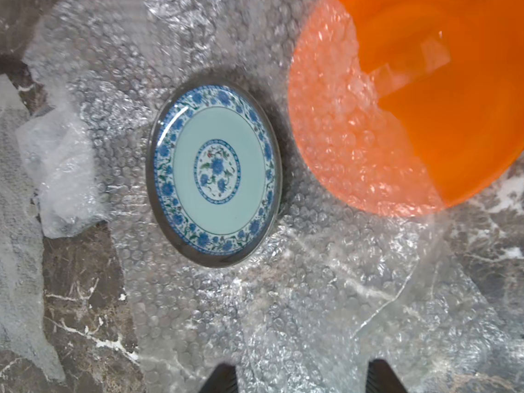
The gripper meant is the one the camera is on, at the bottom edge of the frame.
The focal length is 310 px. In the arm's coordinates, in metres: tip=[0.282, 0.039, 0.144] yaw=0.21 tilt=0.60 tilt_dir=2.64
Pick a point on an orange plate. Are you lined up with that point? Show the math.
Orange plate: pixel (458, 61)
Spot straight below the gripper: (392, 264)
Gap right in the image ≈ 0.036 m
Gap up in the image ≈ 0.119 m
Image right, in the arm's axes = (cos(yaw), sin(yaw)) = (cos(0.21), sin(0.21)) = (0.978, 0.208)
Image up, in the arm's axes = (-sin(yaw), cos(yaw)) = (-0.208, 0.978)
Move = gap right * image right + gap up * image up = 0.036 * (0.978, 0.208) + 0.119 * (-0.208, 0.978) = (0.010, 0.124) m
New position = tip + move = (0.282, 0.039) + (0.010, 0.124) = (0.292, 0.163) m
Length of the move = sqrt(0.010^2 + 0.124^2) = 0.124 m
Lined up (within 0.02 m)? 0.124 >= 0.02, so no
